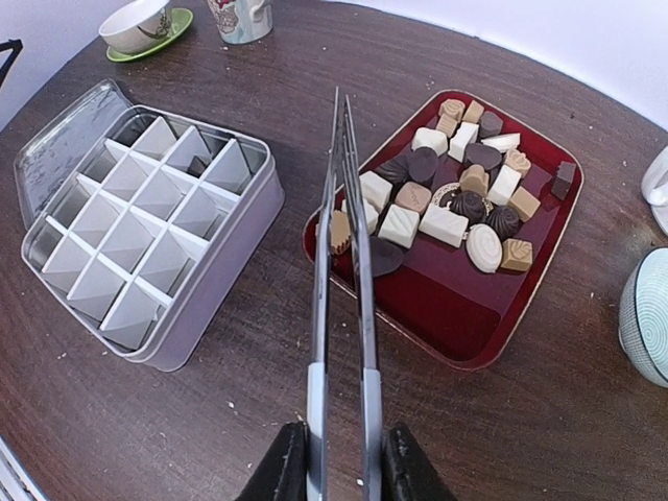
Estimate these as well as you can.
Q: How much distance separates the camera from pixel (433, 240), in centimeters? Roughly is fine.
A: approximately 27 centimeters
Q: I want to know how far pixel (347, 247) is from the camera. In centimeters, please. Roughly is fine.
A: approximately 26 centimeters
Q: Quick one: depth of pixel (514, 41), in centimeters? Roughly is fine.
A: approximately 40 centimeters
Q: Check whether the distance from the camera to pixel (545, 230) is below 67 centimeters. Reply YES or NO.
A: YES
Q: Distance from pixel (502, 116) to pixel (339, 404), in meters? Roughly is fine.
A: approximately 0.30 meters
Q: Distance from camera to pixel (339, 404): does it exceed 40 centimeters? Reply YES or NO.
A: NO
